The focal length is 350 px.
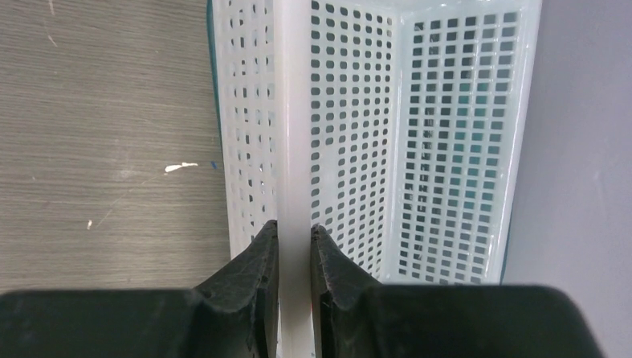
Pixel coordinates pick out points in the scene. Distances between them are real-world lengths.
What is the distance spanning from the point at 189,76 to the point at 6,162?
15.4cm

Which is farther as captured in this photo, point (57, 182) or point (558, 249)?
point (558, 249)

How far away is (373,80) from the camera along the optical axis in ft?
0.883

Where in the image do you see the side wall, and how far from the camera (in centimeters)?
[584,151], 29.6 centimeters

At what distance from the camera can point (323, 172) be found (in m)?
0.247

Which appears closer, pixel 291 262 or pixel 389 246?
pixel 291 262

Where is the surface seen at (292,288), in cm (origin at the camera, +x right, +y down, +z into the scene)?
(-0.8, 3.7, 11.7)

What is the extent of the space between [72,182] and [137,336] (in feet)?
0.995

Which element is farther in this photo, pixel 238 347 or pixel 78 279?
pixel 78 279

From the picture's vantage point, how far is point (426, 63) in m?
0.280

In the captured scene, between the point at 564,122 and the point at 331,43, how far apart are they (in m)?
0.225

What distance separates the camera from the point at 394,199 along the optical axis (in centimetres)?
31.4

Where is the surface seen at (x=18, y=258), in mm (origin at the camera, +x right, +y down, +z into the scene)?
(-244, 65, 271)

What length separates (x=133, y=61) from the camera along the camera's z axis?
27.0 cm

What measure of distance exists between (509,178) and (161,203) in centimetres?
28.2

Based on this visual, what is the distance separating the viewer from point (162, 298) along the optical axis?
33mm

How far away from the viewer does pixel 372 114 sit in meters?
0.276

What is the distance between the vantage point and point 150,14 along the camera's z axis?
0.877ft
